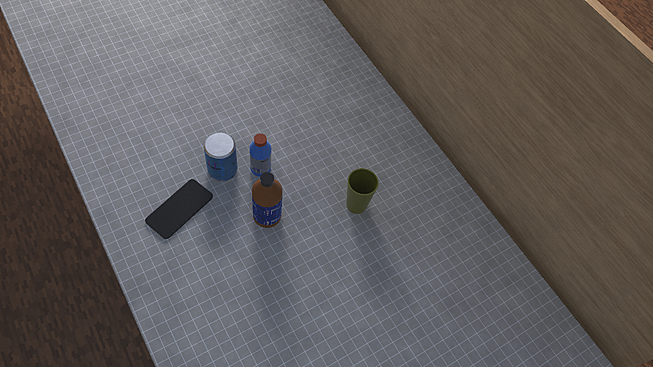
The camera sees pixel (250, 161) at a depth of 1.40 metres.
Between the bottle at (267, 201) and the phone at (178, 208), the distance is 0.24 metres.
The bottle at (267, 201) is at a depth of 1.25 metres.
Pixel (22, 170) appears at a camera distance of 2.15 metres.
The estimated depth of the cup at (361, 185) from the camera is 1.38 metres.
